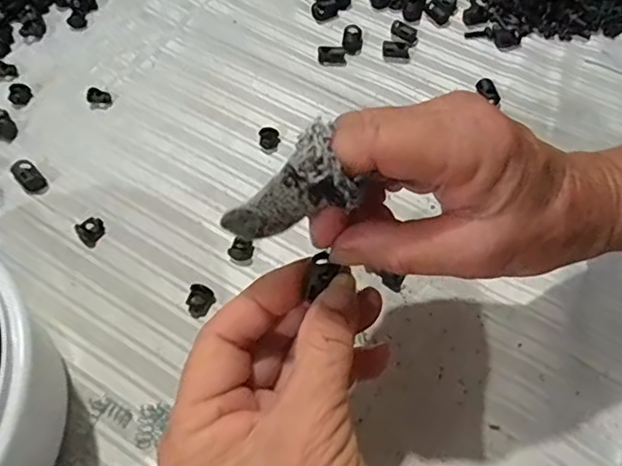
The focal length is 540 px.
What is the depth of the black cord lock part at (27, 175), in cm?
33.3
